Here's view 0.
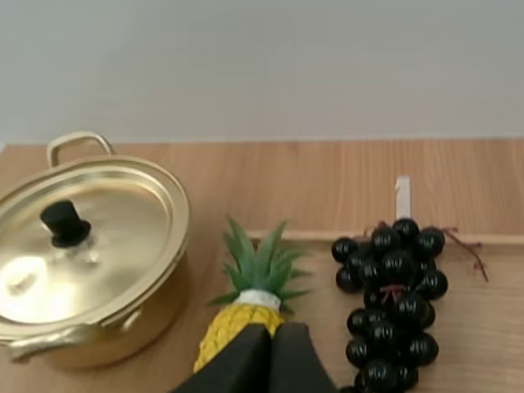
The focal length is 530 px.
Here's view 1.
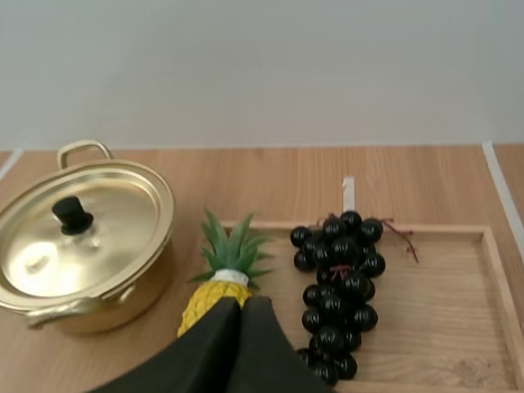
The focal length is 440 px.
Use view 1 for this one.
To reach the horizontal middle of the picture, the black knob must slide right.
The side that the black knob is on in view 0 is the left.
